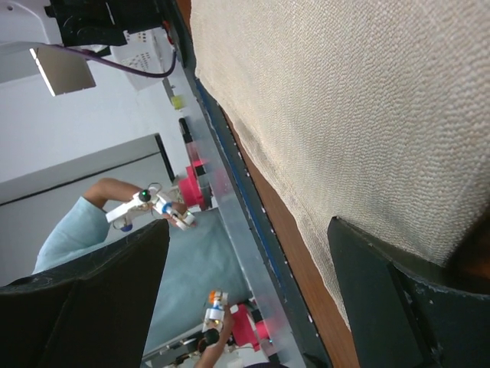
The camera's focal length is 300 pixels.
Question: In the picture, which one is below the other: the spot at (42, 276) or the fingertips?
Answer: the spot at (42, 276)

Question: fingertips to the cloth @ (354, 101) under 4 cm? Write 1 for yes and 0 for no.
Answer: 0

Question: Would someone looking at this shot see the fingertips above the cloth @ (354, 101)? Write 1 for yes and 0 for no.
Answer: 0

